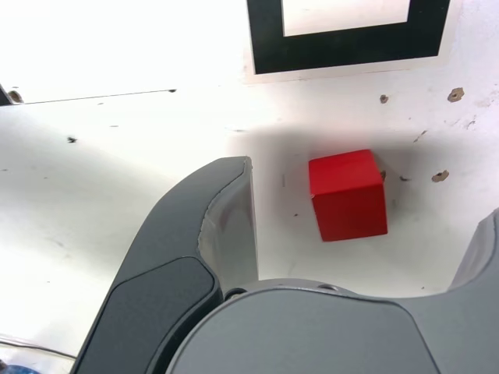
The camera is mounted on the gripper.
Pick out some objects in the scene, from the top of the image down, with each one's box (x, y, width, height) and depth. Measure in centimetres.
1. black square marker: [247, 0, 204, 75], 15.5 cm
2. red cube: [309, 150, 79, 92], 16.9 cm

